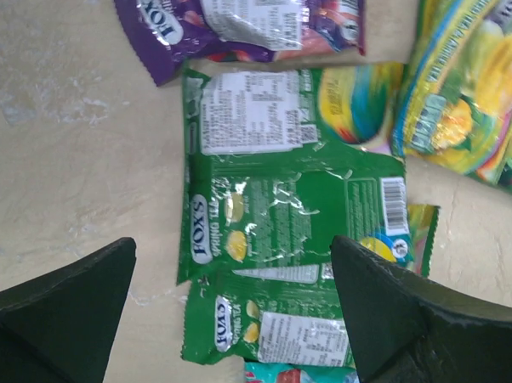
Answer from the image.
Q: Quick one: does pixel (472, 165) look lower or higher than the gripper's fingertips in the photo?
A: higher
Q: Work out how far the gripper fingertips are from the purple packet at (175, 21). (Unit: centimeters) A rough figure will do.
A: 14
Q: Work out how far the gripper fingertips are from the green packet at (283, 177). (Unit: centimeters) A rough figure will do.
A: 7
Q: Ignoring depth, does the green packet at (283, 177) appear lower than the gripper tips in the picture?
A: no
